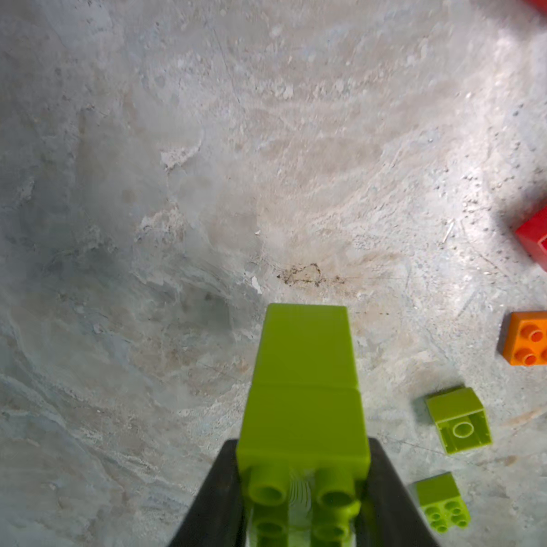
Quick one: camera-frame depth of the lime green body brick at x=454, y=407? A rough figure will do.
0.21 m
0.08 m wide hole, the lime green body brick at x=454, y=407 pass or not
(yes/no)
yes
